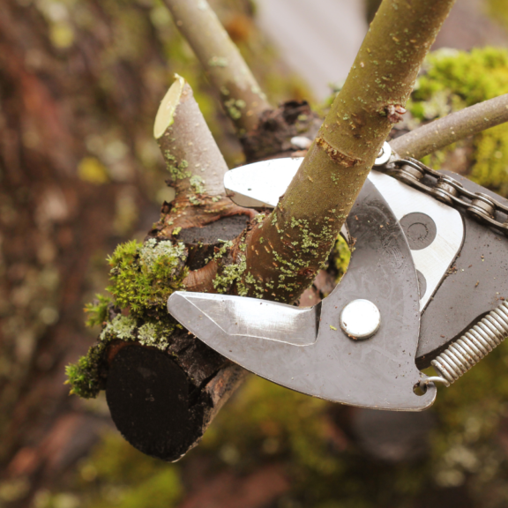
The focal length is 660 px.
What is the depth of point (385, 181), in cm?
23.8
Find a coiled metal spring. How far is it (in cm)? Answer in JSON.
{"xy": [501, 323], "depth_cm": 21.6}
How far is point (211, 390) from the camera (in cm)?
23.0
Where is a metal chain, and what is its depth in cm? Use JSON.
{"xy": [489, 210], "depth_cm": 23.3}
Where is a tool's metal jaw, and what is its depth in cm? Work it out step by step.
Pixel: (353, 312)
Endpoints: (239, 363), (461, 233)
Apparent size = √((461 − 239)² + (363 − 233)²) = 257 px
Actual size ≈ 8.3 cm
Depth = focal length × actual size ÷ apparent size = 660 × 8.3 ÷ 257 = 21.3 cm
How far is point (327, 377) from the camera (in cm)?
21.0
